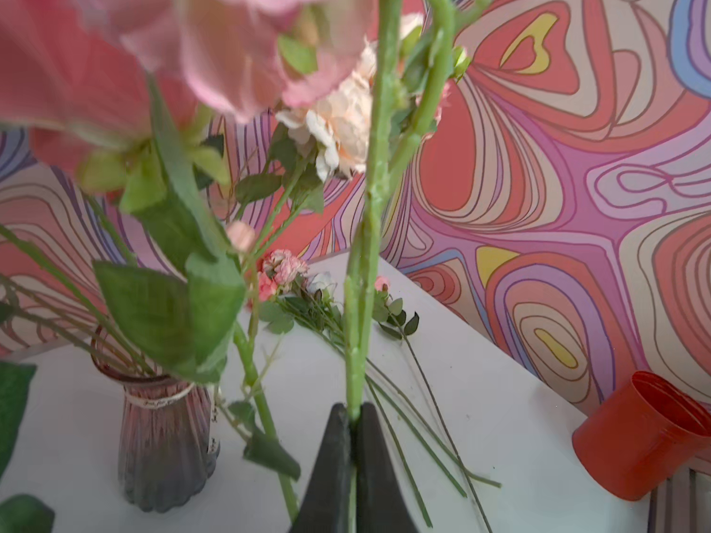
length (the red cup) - 7.1 inches
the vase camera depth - 12.1 inches
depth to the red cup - 17.2 inches
